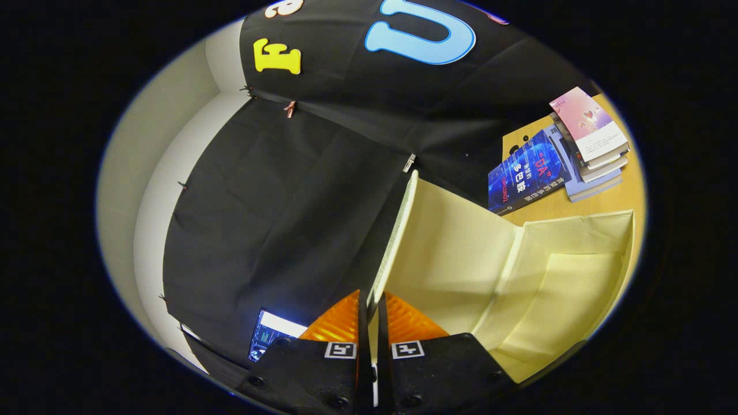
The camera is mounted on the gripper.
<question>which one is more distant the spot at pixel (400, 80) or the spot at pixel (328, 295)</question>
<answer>The spot at pixel (328, 295).</answer>
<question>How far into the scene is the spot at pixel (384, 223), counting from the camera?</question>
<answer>~0.787 m.</answer>
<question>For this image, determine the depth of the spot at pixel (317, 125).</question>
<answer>~0.823 m.</answer>
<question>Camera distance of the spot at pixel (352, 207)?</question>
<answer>~0.785 m.</answer>
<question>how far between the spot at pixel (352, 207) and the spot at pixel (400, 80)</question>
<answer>~0.613 m.</answer>
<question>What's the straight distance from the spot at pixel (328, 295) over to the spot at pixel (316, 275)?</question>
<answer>~0.115 m.</answer>
